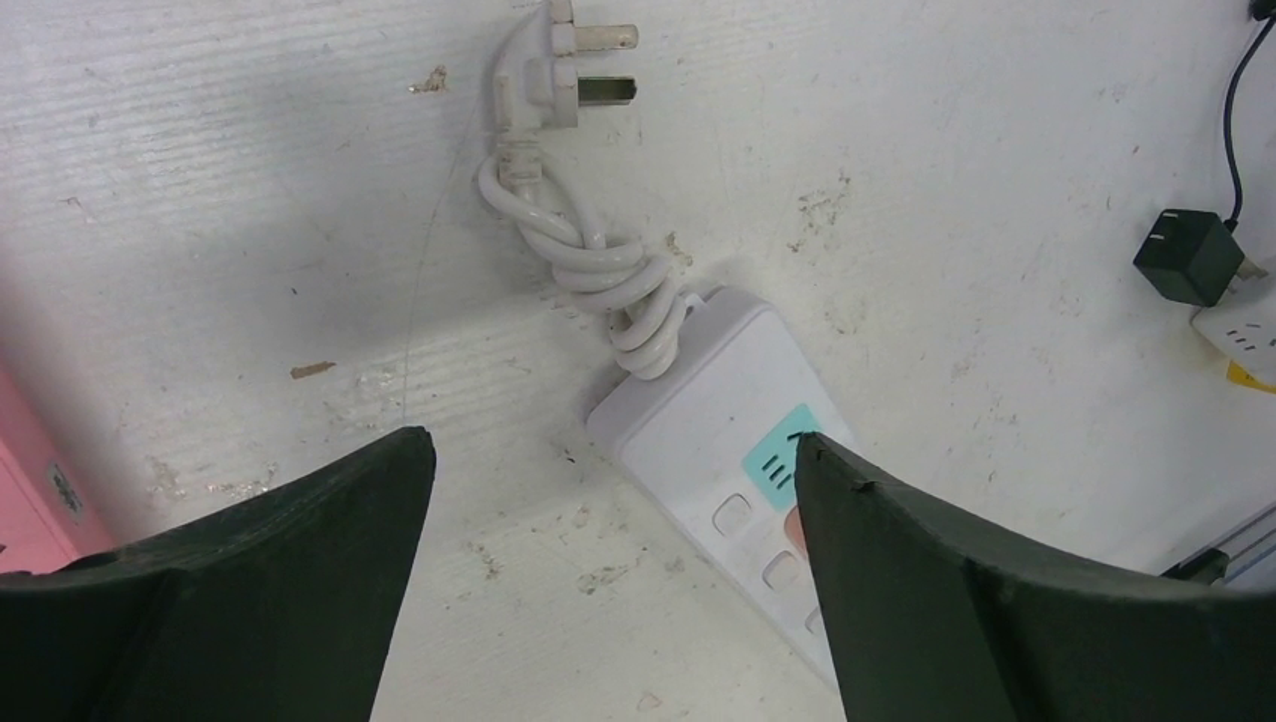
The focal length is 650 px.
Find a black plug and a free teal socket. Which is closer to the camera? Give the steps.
Black plug: pixel (1189, 259), depth: about 33.9 cm
Free teal socket: pixel (772, 458), depth: about 24.7 cm
Compare the depths: 24.7 < 33.9
Closer: free teal socket
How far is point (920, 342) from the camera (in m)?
0.307
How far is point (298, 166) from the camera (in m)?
0.179
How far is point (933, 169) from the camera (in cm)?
27.8
